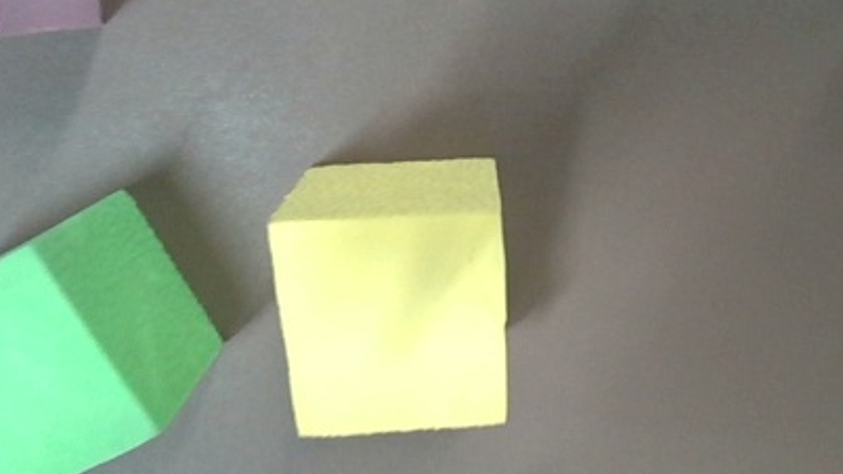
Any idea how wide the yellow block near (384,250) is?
about 6 cm
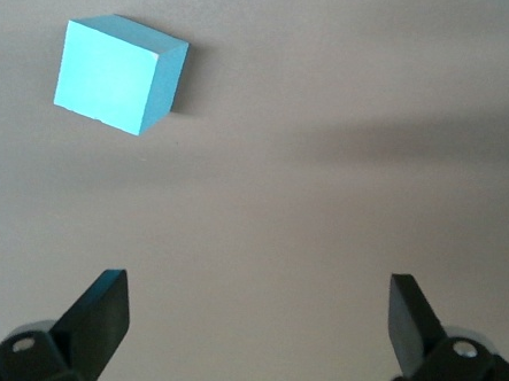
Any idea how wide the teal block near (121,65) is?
about 8 cm
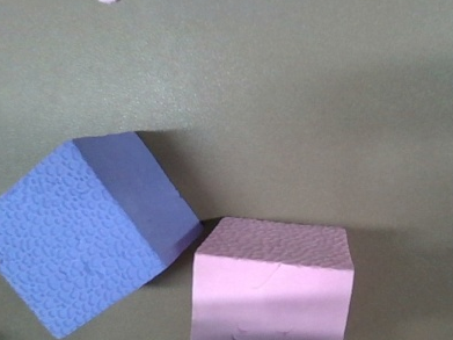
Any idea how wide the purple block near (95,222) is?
about 8 cm
